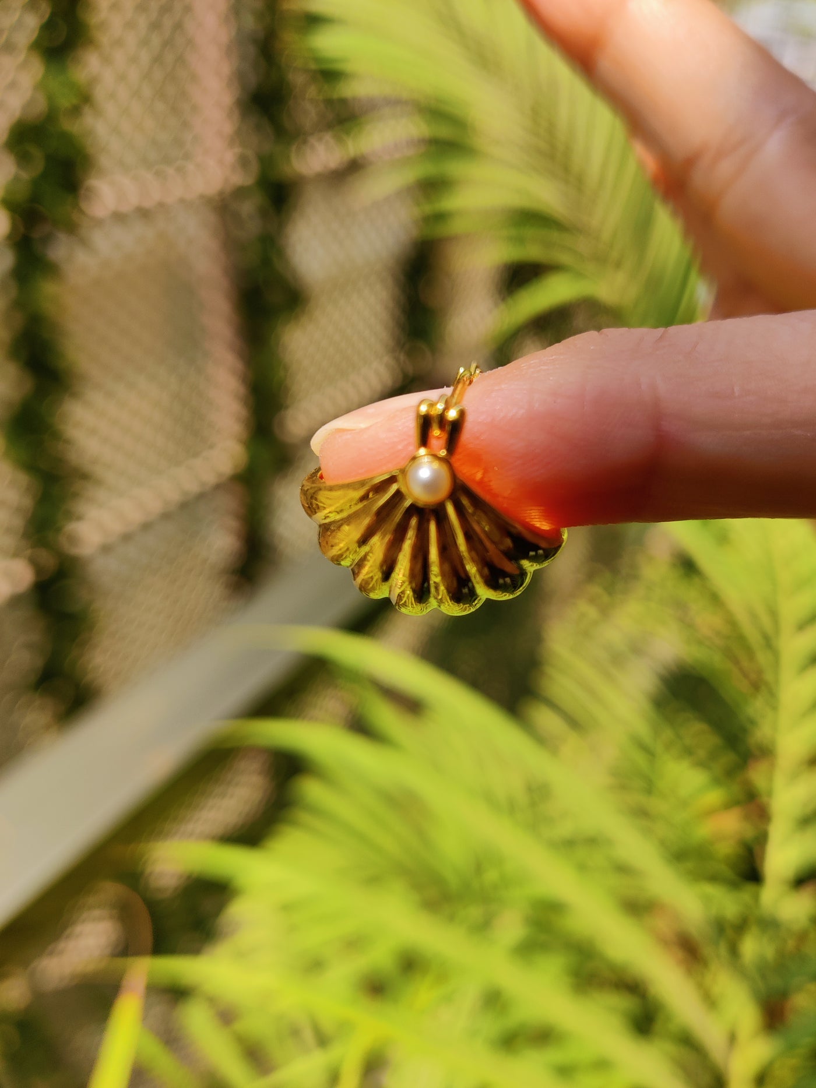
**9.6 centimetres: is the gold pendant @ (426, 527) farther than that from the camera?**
Nope.

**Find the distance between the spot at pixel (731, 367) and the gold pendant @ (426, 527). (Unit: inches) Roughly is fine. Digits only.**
1

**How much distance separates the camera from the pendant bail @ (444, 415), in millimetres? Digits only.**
71

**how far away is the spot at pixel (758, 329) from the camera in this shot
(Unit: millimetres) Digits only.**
65

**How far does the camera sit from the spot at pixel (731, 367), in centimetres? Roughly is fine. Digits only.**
6

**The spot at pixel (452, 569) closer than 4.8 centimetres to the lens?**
Nope.

